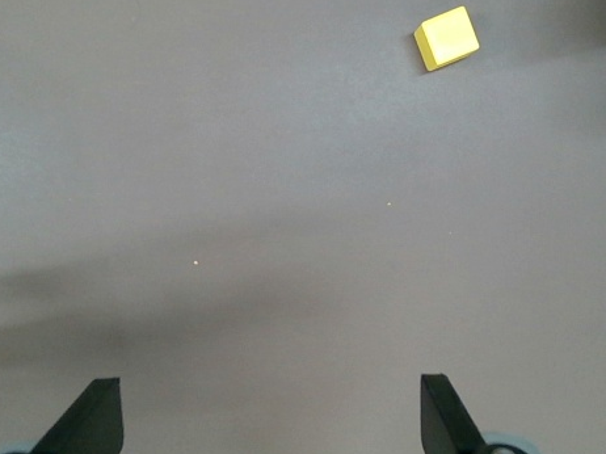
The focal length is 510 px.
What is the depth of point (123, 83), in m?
0.604
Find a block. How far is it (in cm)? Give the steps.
Position in the image: (447, 38)
Edges: (419, 49), (473, 27)
Size in pixels = sqrt((473 - 419)**2 + (49 - 27)**2) = 58 px
True size ~ 6.2 cm
Distance from the camera = focal length * true size / size in pixels = 510 * 6.2 / 58 = 54.5 cm
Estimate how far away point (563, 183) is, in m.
0.603
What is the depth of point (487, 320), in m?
0.624
